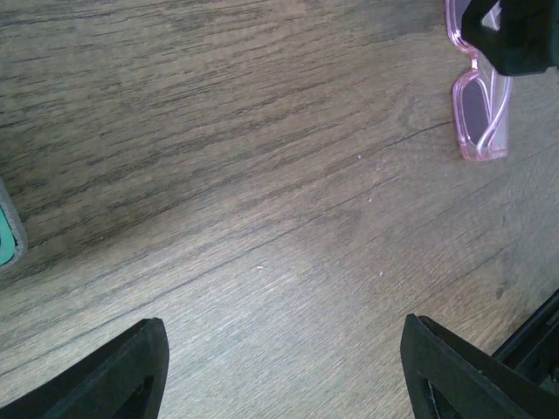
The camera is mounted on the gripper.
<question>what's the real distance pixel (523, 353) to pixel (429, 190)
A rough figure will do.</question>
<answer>approximately 0.18 meters</answer>
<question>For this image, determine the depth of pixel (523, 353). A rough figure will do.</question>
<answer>approximately 0.29 meters</answer>
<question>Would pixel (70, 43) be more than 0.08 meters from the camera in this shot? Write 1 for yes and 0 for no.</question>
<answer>1</answer>
